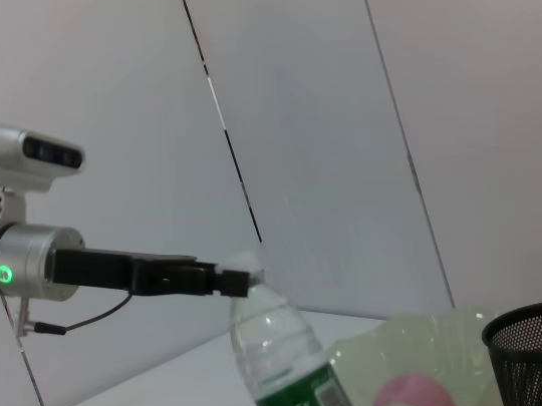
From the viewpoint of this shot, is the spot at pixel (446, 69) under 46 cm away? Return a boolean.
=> false
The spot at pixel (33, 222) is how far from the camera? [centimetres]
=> 90.5 cm
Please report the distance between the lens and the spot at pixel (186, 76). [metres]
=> 1.008 m
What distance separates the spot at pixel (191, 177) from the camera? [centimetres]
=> 100.9 cm
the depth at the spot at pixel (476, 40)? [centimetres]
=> 57.5 cm
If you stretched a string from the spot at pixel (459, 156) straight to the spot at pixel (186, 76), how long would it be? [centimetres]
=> 52.7 cm
